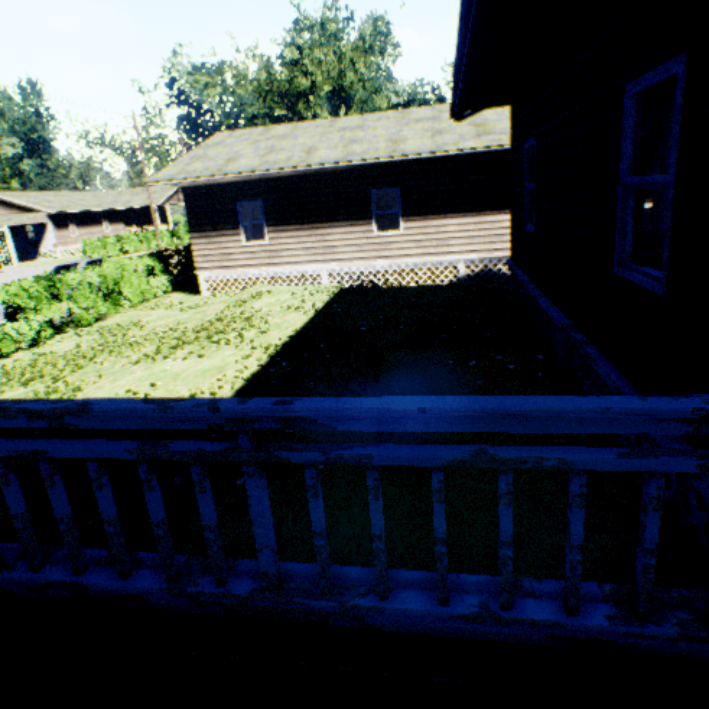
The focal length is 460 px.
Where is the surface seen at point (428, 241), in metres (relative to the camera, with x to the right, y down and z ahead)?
(2.59, -3.98, 16.01)

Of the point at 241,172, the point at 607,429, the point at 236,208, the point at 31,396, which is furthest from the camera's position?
the point at 236,208

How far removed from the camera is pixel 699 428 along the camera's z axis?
5.23 ft

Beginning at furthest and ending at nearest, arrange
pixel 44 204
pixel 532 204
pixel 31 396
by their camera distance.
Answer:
pixel 44 204
pixel 532 204
pixel 31 396

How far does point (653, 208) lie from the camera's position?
10.1m

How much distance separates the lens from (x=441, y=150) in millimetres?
13739

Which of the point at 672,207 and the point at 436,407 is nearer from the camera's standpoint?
the point at 436,407

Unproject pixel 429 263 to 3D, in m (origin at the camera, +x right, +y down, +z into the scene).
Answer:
(2.69, -3.28, 16.34)

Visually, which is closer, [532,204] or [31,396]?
[31,396]

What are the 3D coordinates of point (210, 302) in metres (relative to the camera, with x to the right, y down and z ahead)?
(-5.16, -1.89, 16.44)

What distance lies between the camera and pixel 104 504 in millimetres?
2233

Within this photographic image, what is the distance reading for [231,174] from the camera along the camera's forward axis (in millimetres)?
15140

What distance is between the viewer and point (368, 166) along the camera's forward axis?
15.5 metres

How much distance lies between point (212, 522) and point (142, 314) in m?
15.8

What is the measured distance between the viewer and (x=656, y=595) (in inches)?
81.7

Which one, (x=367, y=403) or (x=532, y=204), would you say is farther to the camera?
(x=532, y=204)

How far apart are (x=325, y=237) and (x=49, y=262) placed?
124ft

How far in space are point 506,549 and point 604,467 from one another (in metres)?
0.52

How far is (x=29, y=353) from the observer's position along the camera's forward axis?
500 inches

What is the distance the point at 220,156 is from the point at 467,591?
18196 millimetres

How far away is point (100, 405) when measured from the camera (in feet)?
6.69

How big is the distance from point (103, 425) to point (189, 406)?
0.44 metres

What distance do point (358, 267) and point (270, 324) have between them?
730cm
